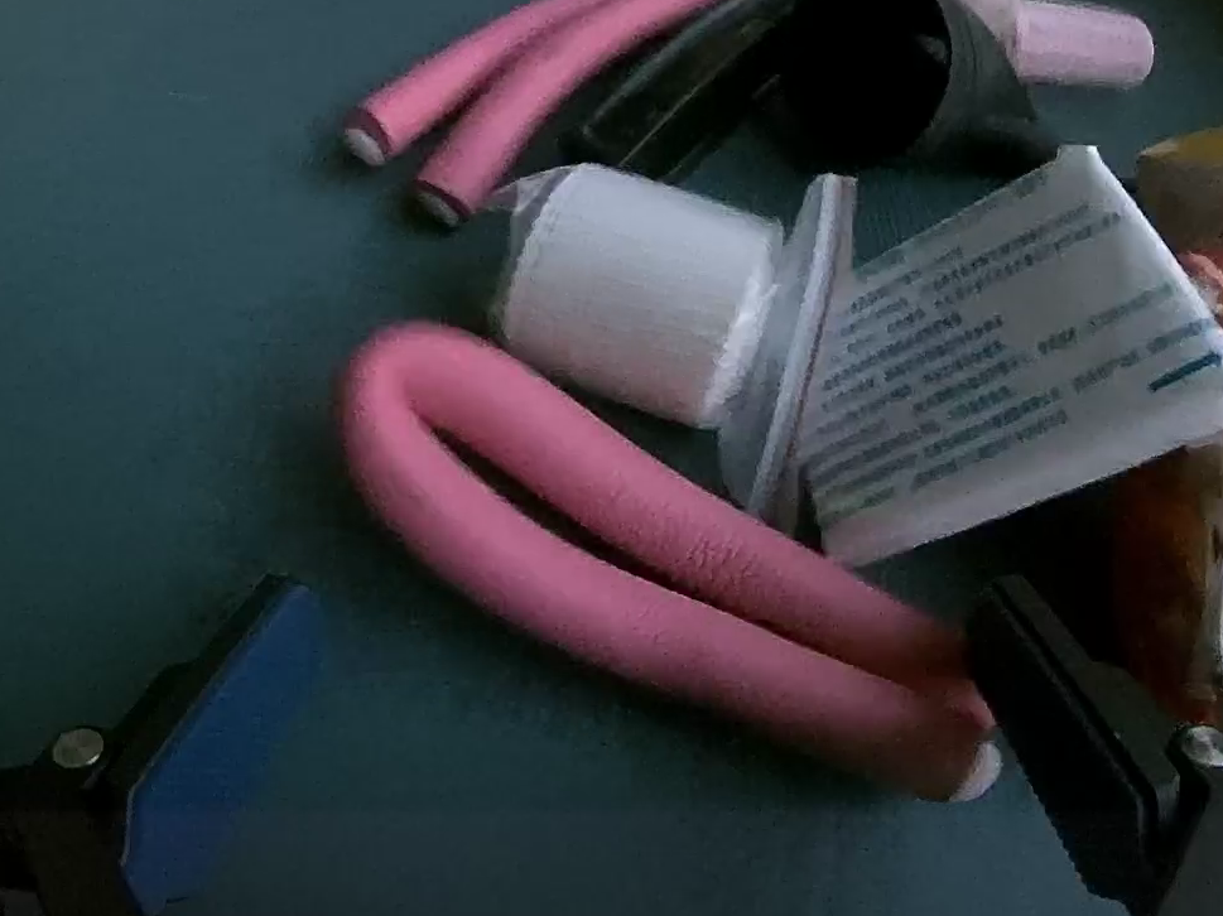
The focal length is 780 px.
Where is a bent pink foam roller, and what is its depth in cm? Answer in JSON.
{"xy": [632, 581], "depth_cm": 10.4}
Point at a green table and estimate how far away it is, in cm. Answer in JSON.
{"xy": [1, 290], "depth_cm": 14.1}
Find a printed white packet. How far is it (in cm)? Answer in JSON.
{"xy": [998, 341], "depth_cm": 11.0}
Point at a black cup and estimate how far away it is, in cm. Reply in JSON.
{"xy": [866, 63], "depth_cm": 17.2}
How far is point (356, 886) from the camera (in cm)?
9.0
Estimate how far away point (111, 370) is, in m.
0.13
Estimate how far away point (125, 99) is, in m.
0.18
